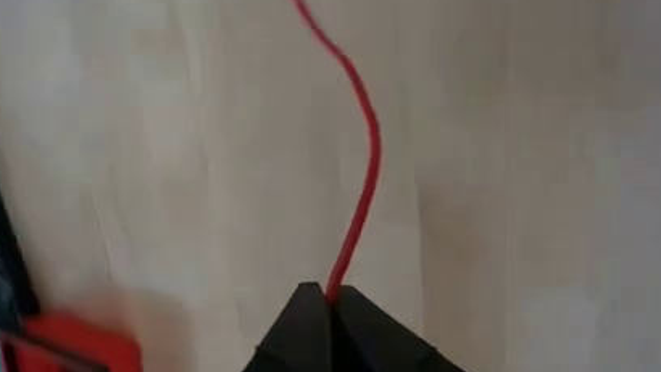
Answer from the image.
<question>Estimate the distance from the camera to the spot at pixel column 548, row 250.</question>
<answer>Approx. 26.6 cm.</answer>
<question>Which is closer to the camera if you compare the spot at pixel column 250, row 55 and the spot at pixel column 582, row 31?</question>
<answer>The spot at pixel column 582, row 31.</answer>
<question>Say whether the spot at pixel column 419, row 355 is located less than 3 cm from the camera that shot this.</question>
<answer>No.</answer>
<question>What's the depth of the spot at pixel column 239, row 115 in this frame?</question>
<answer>Approx. 30.5 cm.</answer>
